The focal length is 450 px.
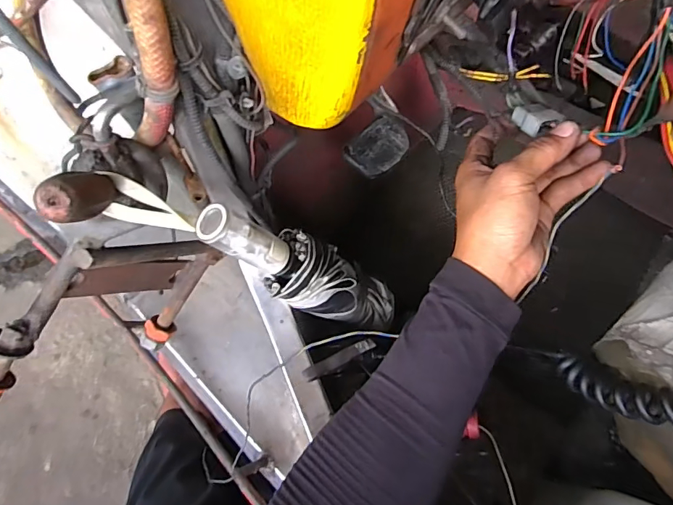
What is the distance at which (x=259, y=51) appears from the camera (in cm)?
29.1

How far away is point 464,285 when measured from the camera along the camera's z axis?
1.035 feet

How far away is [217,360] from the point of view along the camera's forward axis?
0.691m

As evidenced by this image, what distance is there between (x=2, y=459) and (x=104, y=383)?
0.273 metres

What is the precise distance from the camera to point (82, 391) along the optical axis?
1.217 meters

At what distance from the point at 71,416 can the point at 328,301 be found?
1.079m

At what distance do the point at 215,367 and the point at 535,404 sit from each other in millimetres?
453

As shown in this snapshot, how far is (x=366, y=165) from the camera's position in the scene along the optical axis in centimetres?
54.8

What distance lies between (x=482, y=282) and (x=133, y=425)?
1156 mm

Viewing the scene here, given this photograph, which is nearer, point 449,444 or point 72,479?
point 449,444

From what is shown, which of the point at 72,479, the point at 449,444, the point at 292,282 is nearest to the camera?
the point at 449,444

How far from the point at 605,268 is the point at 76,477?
125.2 cm

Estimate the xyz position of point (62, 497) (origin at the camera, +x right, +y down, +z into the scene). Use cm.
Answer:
(-64.9, 58.0, 110.1)

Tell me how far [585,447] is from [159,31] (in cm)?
62.4

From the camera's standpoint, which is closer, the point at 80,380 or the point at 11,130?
the point at 11,130

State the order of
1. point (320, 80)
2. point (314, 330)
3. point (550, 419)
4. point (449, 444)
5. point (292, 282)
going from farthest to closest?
1. point (550, 419)
2. point (314, 330)
3. point (292, 282)
4. point (449, 444)
5. point (320, 80)

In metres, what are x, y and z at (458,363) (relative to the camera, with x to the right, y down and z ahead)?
(0.083, 0.074, 0.304)

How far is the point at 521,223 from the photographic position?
0.304m

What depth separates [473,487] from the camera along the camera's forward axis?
551 millimetres

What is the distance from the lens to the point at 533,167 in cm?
31.0

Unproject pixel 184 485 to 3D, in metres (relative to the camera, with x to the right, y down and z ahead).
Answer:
(-0.205, 0.315, 0.624)

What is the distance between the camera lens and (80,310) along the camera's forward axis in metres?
1.317

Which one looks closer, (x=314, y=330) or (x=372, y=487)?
(x=372, y=487)
